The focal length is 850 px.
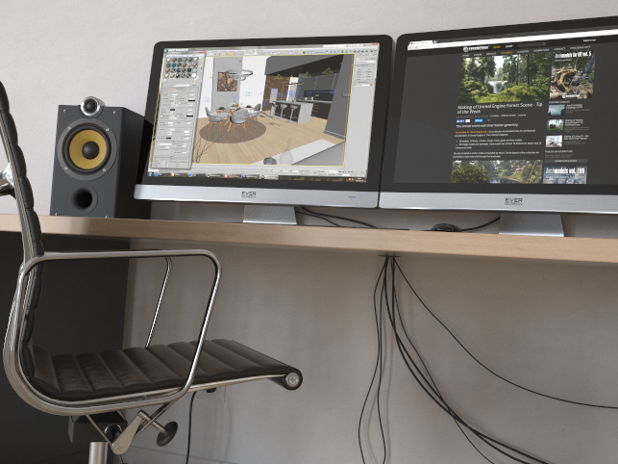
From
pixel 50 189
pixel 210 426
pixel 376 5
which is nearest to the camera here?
pixel 376 5

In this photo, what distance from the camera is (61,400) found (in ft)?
4.90

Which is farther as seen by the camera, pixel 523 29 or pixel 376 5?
pixel 376 5

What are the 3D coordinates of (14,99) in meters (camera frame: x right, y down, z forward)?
(-0.99, -0.44, 2.93)

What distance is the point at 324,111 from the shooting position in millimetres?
2248

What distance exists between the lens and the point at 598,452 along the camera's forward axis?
2.01 m

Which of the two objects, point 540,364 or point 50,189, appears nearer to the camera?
point 540,364

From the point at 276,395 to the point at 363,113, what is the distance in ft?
2.71

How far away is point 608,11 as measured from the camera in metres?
2.06

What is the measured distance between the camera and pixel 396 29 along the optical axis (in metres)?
2.31

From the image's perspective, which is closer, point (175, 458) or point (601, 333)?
point (601, 333)

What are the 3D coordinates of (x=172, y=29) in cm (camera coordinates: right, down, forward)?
(-42, -62, 265)

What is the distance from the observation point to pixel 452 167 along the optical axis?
2065 mm

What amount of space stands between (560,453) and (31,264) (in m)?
1.32

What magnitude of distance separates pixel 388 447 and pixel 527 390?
16.5 inches

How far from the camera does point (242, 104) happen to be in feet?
7.68

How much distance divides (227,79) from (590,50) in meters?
0.98

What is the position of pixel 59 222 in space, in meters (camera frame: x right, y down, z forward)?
(-0.58, -0.02, 2.02)

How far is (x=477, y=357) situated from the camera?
2157 millimetres

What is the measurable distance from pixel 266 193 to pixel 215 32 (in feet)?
2.00

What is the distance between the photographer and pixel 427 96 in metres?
2.13

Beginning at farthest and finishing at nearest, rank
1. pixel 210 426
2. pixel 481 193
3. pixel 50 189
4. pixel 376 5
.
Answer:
1. pixel 50 189
2. pixel 210 426
3. pixel 376 5
4. pixel 481 193

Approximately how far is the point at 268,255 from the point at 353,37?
658mm
